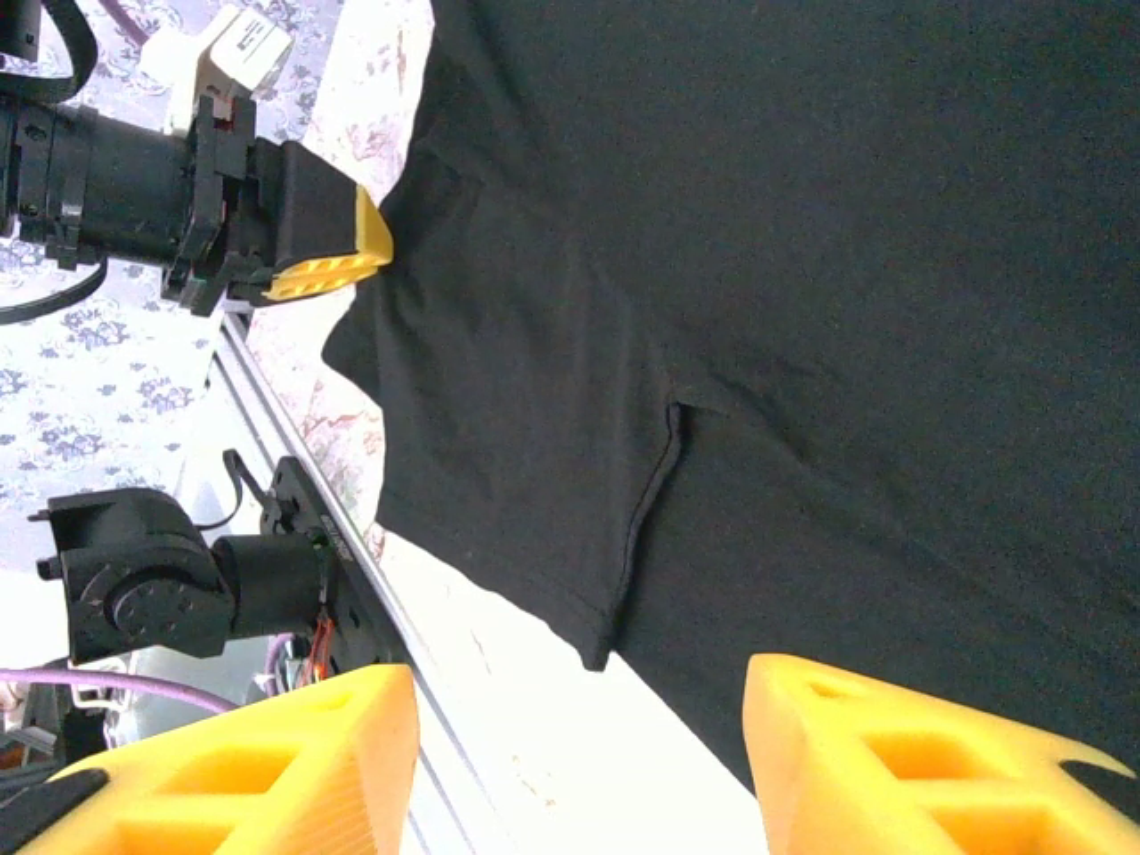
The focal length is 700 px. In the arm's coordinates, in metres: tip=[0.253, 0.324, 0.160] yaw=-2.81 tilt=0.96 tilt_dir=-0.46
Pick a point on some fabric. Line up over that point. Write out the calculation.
Fabric: at (825, 236)
Where the gripper would land: (943, 613)
Error right in the picture: about -0.022 m
Error up in the picture: about 0.118 m
Picture right, in the arm's axes = (cos(yaw), sin(yaw)) = (cos(-2.81), sin(-2.81)) = (-0.946, -0.326)
Picture up, in the arm's axes = (-sin(yaw), cos(yaw)) = (0.326, -0.946)
Move = error right * picture right + error up * picture up = -0.022 * (-0.946, -0.326) + 0.118 * (0.326, -0.946) = (0.059, -0.104) m
New position = tip + move = (0.253, 0.324) + (0.059, -0.104) = (0.312, 0.220) m
Distance to move = sqrt(0.059^2 + (-0.104)^2) = 0.120 m
Lined up already (within 0.02 m)? 0.120 >= 0.02, so no
